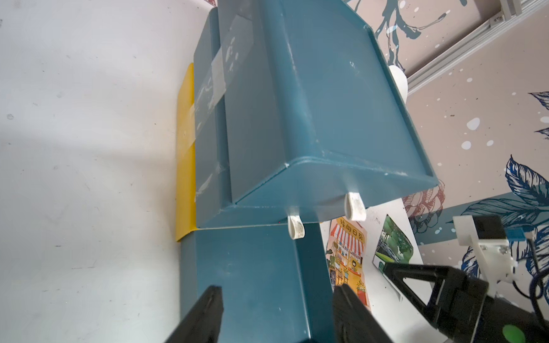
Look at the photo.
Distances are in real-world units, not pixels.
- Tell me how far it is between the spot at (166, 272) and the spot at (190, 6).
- Approximately 46.3 cm.
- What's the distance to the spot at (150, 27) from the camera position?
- Approximately 35.4 cm.
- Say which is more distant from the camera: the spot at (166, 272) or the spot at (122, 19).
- The spot at (122, 19).
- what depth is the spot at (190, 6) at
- Approximately 43.1 cm.
